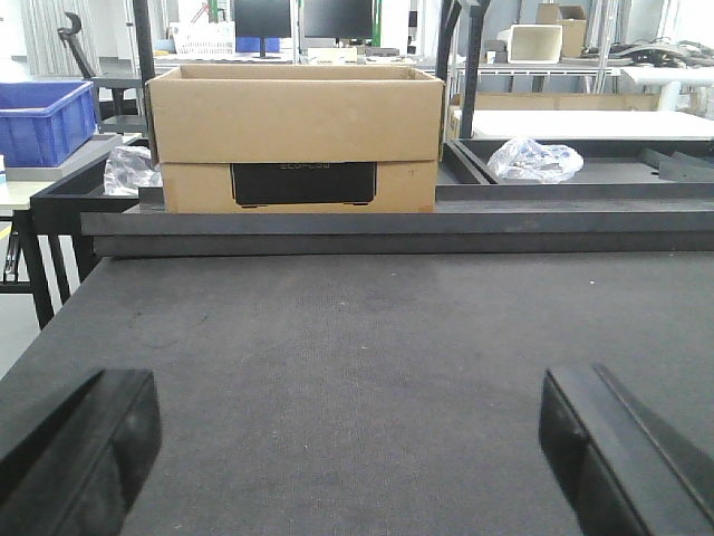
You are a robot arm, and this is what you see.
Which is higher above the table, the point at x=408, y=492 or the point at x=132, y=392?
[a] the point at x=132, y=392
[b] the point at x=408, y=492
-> a
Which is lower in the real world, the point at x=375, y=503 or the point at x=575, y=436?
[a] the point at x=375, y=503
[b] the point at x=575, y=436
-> a
